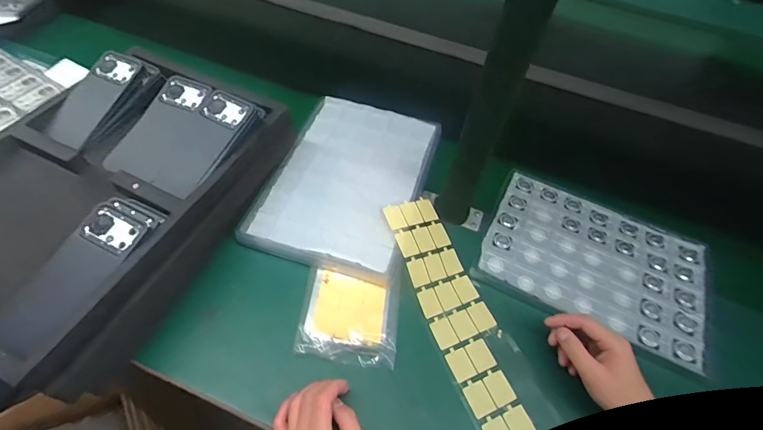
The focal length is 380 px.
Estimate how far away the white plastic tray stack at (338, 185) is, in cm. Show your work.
Edges: (366, 104), (309, 265)
Actual size ≈ 26.6 cm
Size in pixels = √((366 - 309)² + (265 - 104)²) = 171 px
Distance from the camera = focal length · actual size / size in pixels = 380 · 26.6 / 171 = 59.1 cm
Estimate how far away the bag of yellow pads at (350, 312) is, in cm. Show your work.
Edges: (301, 314), (395, 335)
Actual size ≈ 12.1 cm
Size in pixels = √((395 - 301)² + (335 - 314)²) = 96 px
Distance from the camera = focal length · actual size / size in pixels = 380 · 12.1 / 96 = 47.9 cm
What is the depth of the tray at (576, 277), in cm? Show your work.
Edges: (490, 223), (706, 317)
Actual size ≈ 34.7 cm
Size in pixels = √((706 - 490)² + (317 - 223)²) = 236 px
Distance from the camera = focal length · actual size / size in pixels = 380 · 34.7 / 236 = 55.9 cm
